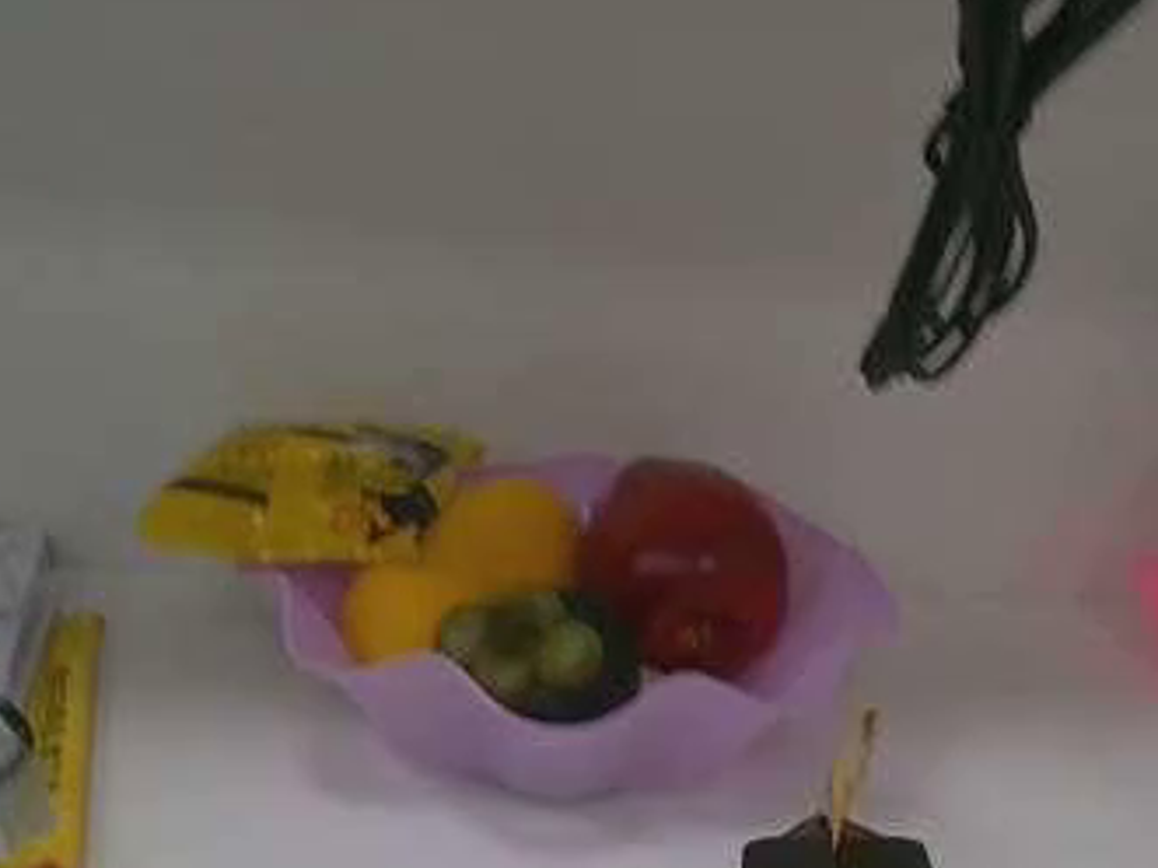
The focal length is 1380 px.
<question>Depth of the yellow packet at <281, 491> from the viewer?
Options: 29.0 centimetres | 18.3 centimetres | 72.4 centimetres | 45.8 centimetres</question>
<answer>45.8 centimetres</answer>
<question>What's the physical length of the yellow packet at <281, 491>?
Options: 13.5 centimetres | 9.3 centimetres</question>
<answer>9.3 centimetres</answer>
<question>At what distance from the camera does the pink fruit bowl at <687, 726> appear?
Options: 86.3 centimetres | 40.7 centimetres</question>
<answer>40.7 centimetres</answer>
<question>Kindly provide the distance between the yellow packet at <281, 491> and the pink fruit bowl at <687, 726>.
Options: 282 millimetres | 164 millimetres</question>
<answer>164 millimetres</answer>
